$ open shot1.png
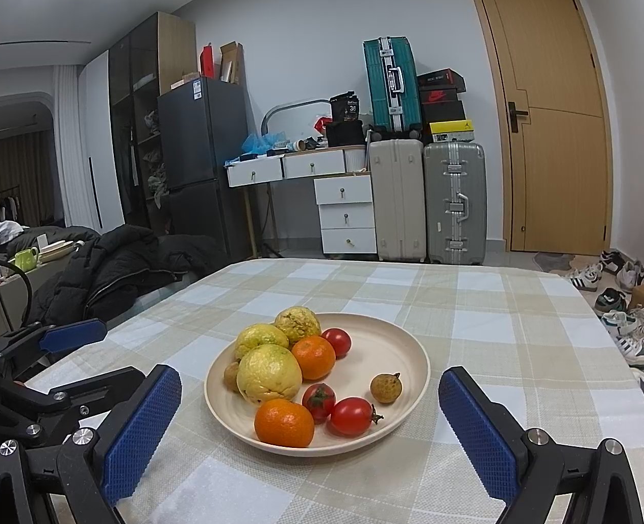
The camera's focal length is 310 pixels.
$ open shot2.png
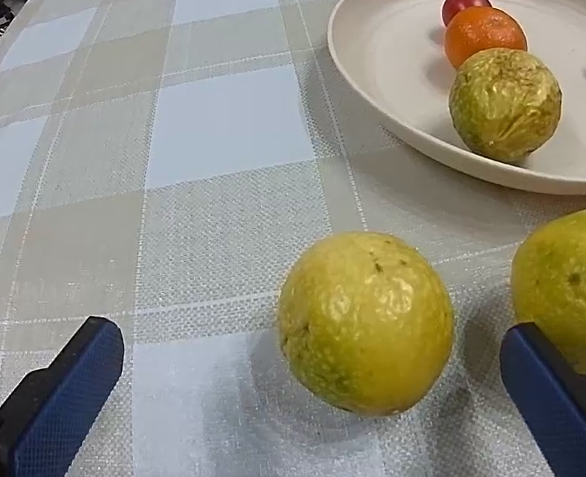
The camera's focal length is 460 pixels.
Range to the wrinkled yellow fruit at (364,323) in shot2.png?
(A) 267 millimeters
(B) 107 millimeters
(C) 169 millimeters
B
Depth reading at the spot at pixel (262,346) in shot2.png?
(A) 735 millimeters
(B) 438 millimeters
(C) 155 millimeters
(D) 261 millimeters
C
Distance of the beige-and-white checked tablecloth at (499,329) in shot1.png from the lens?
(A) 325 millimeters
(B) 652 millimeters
A
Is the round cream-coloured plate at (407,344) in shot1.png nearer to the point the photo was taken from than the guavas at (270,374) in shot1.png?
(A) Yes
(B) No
B
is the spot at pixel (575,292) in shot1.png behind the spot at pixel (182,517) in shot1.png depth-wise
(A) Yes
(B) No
A
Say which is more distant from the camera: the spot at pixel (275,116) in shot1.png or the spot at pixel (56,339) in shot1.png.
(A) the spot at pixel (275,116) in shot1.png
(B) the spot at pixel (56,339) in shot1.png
A
